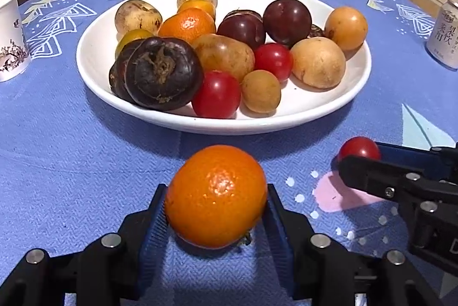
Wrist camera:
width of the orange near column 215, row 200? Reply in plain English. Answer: I'd put it at 0.044 m.
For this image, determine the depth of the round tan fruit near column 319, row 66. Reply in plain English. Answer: Estimated at 0.172 m.
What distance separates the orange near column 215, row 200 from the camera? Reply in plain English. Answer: Around 0.092 m.
